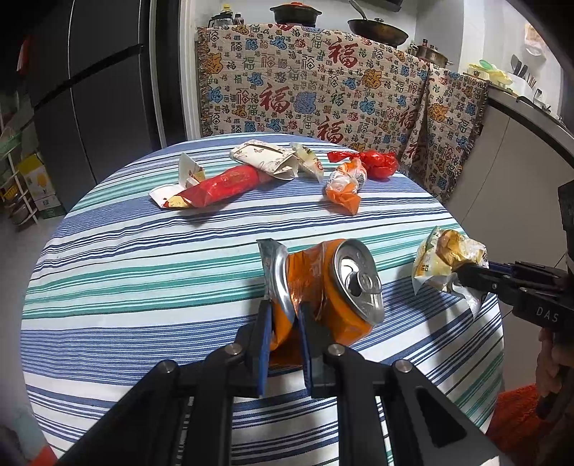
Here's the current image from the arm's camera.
The distance from the camera to the point at (354, 92) is twenty-seven inches.
The estimated depth of the point at (241, 223) from the camera is nine inches.
Of the two, the point at (249, 177) and the point at (367, 93), the one nearest the camera is the point at (249, 177).
Ranking the point at (294, 270) and the point at (409, 107) by depth, the farther comes out as the point at (409, 107).
By my estimate, the point at (290, 321) is four inches from the camera.
